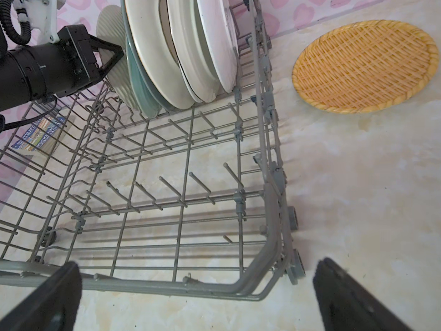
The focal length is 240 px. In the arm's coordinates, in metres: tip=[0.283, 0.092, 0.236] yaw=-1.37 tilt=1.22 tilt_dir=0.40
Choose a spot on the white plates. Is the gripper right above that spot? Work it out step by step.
White plates: at (162, 44)
Where the gripper would land: (297, 324)
Offset right in the image ≈ -0.072 m
Offset up in the image ≈ 0.291 m
Image right, in the arm's axes = (cos(yaw), sin(yaw)) = (cos(-1.37), sin(-1.37)) = (0.199, -0.980)
Image up, in the arm's axes = (-sin(yaw), cos(yaw)) = (0.980, 0.199)
Move = offset right × image right + offset up × image up = -0.072 × (0.199, -0.980) + 0.291 × (0.980, 0.199) = (0.271, 0.128) m
Goal = tip + move = (0.283, 0.092) + (0.271, 0.128) = (0.554, 0.220) m
Length of the move = √(0.271² + 0.128²) = 0.300 m
Lined up (within 0.02 m)? 0.300 ≥ 0.02, so no
